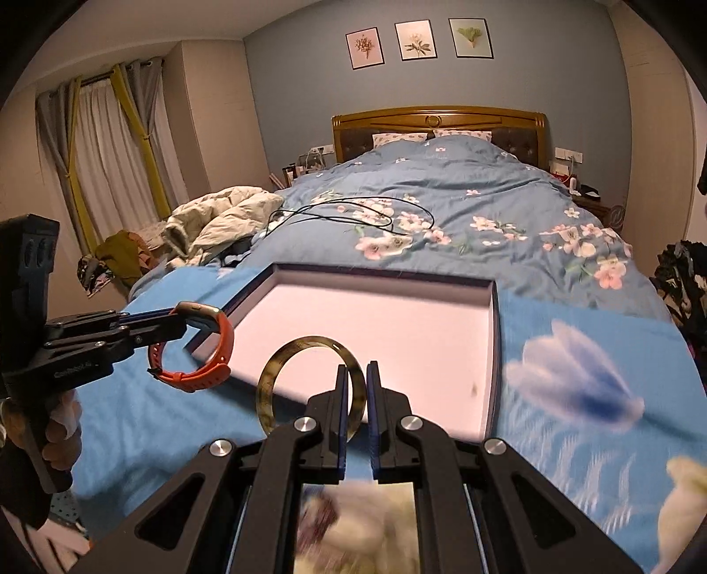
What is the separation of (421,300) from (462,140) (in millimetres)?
1794

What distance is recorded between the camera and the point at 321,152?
2353mm

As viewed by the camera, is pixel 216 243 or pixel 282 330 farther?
pixel 216 243

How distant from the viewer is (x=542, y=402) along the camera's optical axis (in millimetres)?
178

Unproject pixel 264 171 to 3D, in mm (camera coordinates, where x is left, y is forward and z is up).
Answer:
(1024, 2670, 1511)

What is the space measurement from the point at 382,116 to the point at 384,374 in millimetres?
2330

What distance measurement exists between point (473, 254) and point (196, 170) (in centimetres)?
259.2

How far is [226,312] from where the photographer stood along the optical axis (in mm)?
309

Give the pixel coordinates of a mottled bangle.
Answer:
(309, 389)

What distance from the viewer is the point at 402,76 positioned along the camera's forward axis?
161.5 centimetres

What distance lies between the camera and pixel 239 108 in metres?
2.093

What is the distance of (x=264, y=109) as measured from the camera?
7.419ft

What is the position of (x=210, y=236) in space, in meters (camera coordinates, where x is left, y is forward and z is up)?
(0.480, 0.791, 0.230)

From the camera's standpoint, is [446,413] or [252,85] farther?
[252,85]

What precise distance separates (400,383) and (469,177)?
1.157 meters

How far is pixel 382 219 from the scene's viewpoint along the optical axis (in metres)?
0.757

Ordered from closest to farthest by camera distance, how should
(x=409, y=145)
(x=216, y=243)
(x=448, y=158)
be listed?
(x=216, y=243) → (x=448, y=158) → (x=409, y=145)

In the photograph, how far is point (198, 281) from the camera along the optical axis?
1.481ft
